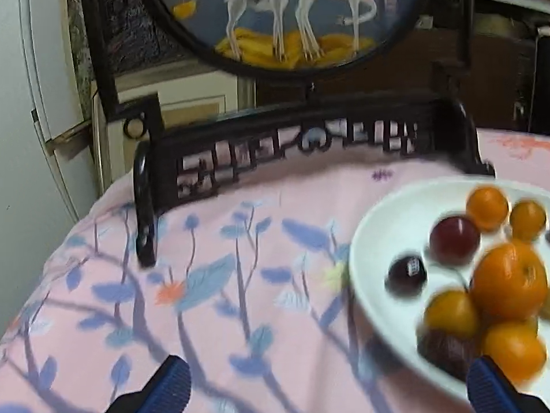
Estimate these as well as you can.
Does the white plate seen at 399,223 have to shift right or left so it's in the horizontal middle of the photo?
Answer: left
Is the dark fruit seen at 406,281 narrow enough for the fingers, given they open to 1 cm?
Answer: no
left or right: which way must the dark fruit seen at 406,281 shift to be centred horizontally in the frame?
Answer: left
